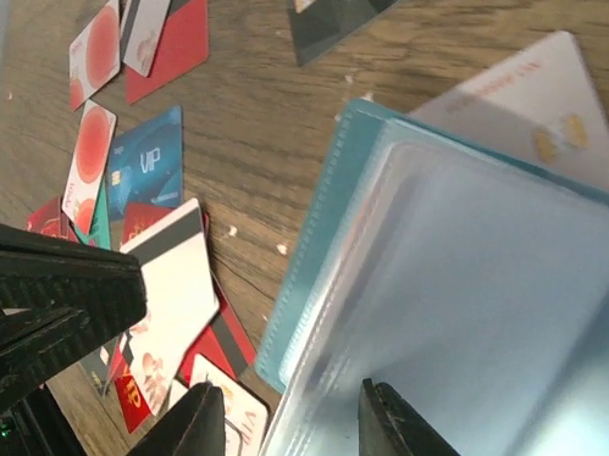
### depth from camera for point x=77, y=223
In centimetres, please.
33.2

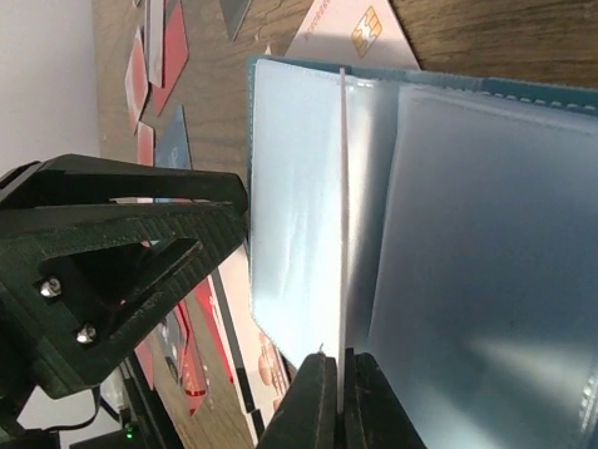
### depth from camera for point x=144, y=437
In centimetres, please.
45.6

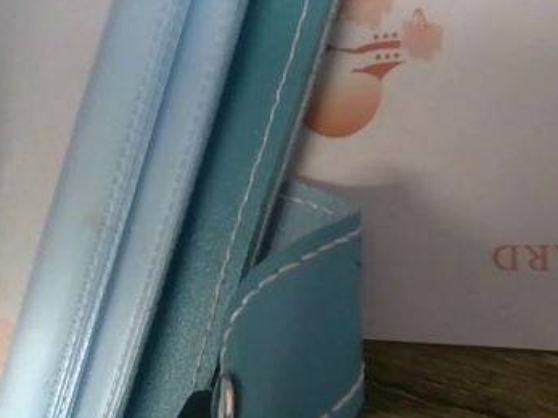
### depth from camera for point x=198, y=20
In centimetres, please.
8.5

